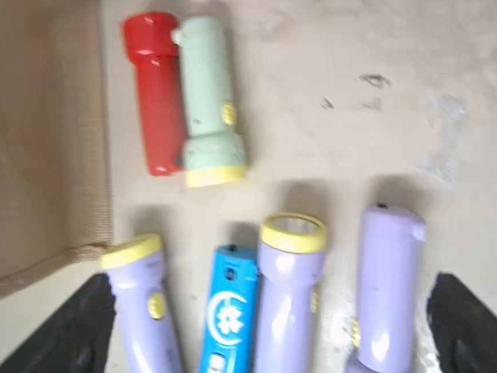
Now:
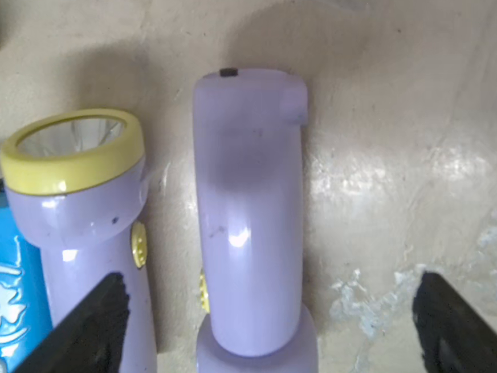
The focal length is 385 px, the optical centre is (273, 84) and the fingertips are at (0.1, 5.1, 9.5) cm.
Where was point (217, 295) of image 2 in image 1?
[367, 330]
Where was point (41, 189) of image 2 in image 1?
[286, 248]
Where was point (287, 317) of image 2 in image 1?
[405, 355]
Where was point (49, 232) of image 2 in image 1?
[278, 276]
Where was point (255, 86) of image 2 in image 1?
[398, 215]
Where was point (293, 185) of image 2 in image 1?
[415, 273]
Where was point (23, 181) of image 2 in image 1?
[279, 244]
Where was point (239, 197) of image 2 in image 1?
[388, 273]
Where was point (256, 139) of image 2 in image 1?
[399, 243]
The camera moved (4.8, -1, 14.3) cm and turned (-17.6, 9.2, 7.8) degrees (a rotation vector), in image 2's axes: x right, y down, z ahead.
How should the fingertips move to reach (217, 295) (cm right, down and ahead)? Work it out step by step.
In image 1: (367, 330)
Lens distortion: small, but non-square pixels can throw off triangulation
Depth ≈ 12.8 cm
Right of the camera ≈ -1.9 cm
Down from the camera ≈ 6.6 cm
Offset = (right, down, depth) - fingertips = (-1.9, 6.6, 12.8) - (0.1, 5.1, 9.5) = (-2.0, 1.5, 3.3) cm
Between the fingers? no
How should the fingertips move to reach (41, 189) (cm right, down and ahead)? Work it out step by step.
In image 1: (286, 248)
Lens distortion: small
Without the rotation = (286, 248) rotated by (17.6, -9.2, -7.8) degrees = (238, 122)
Parallax in x = 238 - 41 = 197 px
Pixels from centre = 238 - 273 = -35 px
Depth = (focal length * move right - pixels from centre * move ahead) / parallax = (385 * 4.8 - (-35) * 14.3) / 197 = (1848 - (-500.5)) / 197 = 2348.5 / 197 = 11.9 cm
Right of the camera ≈ -7.2 cm
Down from the camera ≈ 3.0 cm
Offset = (right, down, depth) - fingertips = (-7.2, 3.0, 11.9) - (0.1, 5.1, 9.5) = (-7.3, -2.1, 2.4) cm
Between the fingers? no
